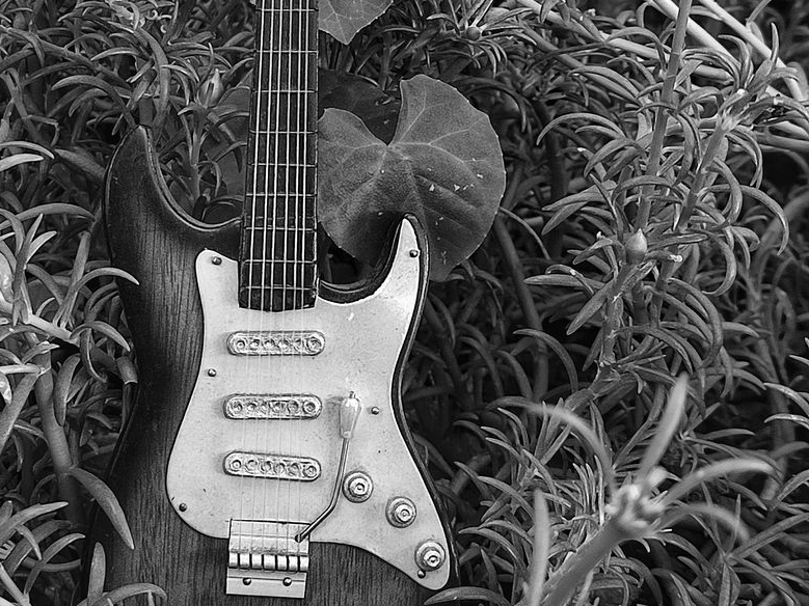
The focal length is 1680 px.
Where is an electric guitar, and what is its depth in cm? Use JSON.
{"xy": [252, 304], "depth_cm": 34.0}
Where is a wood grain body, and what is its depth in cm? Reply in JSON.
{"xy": [166, 536], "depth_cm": 33.4}
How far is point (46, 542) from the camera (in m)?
0.355
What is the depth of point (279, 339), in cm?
33.9
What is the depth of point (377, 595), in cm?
33.3
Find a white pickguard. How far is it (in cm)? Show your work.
Location: (306, 438)
Endpoints: (230, 260), (349, 589)
Apparent span = √((349 - 230)² + (589 - 260)²) = 350 px
Physical span ≈ 7.0 cm
Distance from the camera = focal length × physical span / apparent span = 1680 × 7.0 / 350 = 33.6 cm
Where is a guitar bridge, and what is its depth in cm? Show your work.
Location: (267, 559)
Endpoints: (228, 545), (305, 575)
Apparent span = √((305 - 228)² + (575 - 545)²) = 83 px
Physical span ≈ 1.6 cm
Distance from the camera = focal length × physical span / apparent span = 1680 × 1.6 / 83 = 32.4 cm
